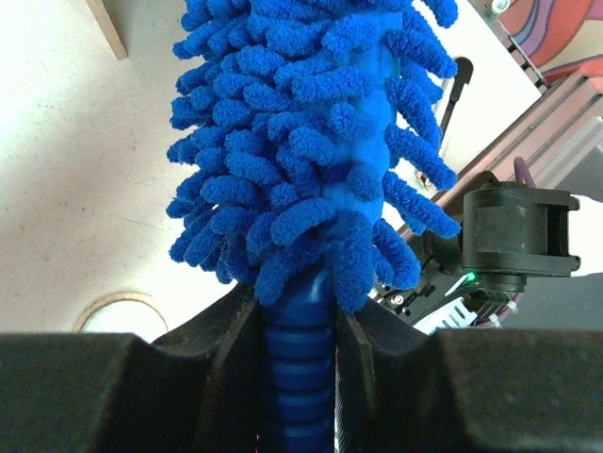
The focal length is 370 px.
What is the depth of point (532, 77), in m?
0.491
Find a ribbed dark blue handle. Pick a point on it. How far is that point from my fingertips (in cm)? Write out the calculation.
Where the fingertips would meet: at (297, 270), depth ~ 14.9 cm
Ribbed dark blue handle: at (298, 334), depth ~ 10.1 cm
Forward = object depth - fingertip depth = 10.1 - 14.9 = -4.8 cm
Right of the fingertips ~ 0.1 cm
Down from the fingertips ~ 1.2 cm
Total distance = sqrt(forward**2 + right**2 + down**2) = sqrt((-4.8)**2 + 0.1**2 + 1.2**2) = 4.9 cm
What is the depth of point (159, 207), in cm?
36.5
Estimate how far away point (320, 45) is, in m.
0.098
